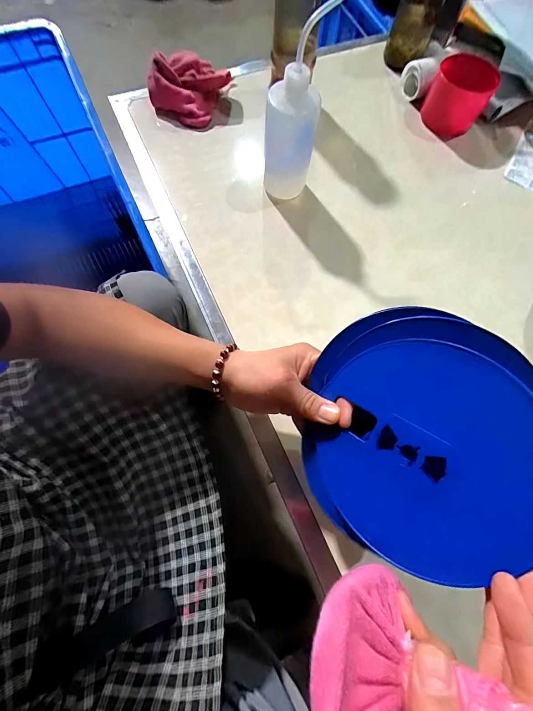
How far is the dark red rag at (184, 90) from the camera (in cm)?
55.5
